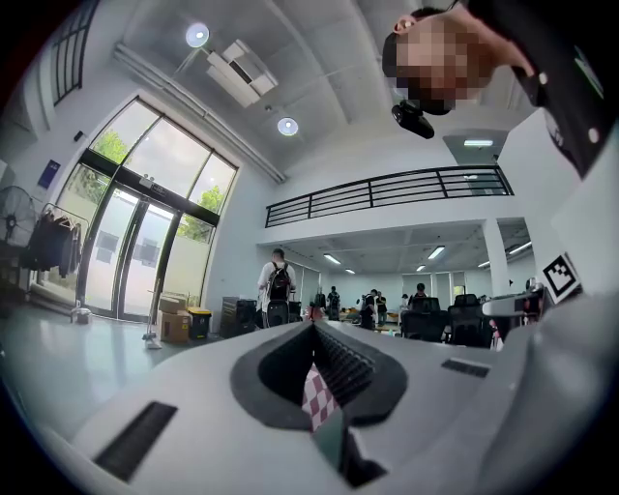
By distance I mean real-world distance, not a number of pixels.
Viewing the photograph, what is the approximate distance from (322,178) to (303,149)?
1.723 m

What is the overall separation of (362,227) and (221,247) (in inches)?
126.11

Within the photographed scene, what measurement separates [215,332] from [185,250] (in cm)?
193.1

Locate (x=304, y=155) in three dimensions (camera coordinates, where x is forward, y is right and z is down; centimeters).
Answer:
(438.5, -17.7, -312.3)

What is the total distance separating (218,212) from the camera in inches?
135.28

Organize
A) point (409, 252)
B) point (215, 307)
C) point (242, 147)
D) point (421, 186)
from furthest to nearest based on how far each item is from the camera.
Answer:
point (409, 252) → point (242, 147) → point (215, 307) → point (421, 186)

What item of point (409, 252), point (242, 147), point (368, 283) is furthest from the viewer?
point (368, 283)

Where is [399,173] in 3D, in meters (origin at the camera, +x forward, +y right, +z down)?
(2.672, 1.971, -1.634)

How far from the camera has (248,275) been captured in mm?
3808

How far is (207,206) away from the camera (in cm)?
318.7

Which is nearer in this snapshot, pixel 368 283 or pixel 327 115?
pixel 327 115

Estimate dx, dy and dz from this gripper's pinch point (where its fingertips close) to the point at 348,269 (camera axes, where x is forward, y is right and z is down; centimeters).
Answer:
(633.4, 177.1, 90.4)

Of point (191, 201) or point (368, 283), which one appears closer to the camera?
point (191, 201)

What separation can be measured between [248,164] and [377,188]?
3.788 meters

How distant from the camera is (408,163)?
2649mm

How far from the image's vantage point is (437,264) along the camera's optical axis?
4851 mm

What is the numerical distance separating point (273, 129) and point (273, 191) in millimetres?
2115

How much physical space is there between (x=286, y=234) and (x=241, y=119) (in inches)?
155.04

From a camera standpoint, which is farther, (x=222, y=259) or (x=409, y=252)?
(x=409, y=252)

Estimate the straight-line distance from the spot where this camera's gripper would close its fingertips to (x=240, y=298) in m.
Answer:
3.215

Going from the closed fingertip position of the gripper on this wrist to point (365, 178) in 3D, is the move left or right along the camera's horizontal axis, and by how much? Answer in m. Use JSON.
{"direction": "right", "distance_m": 1.314}

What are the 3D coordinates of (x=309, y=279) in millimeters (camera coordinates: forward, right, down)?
(6890, 25, 1526)

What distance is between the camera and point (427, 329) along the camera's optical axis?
1.162m

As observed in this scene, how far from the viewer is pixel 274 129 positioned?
3845mm

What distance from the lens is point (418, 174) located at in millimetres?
2501

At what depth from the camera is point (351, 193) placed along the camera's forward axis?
323.8cm

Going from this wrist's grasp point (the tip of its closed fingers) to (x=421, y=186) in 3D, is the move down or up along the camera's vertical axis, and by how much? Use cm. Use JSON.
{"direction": "up", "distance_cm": 133.2}
